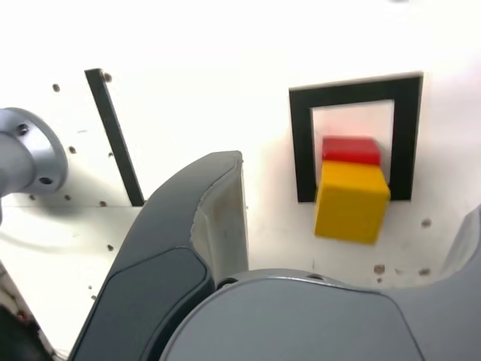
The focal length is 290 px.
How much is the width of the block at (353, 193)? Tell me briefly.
Maybe 1.7 inches.
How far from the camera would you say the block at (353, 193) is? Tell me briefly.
I'd say 7.3 inches.
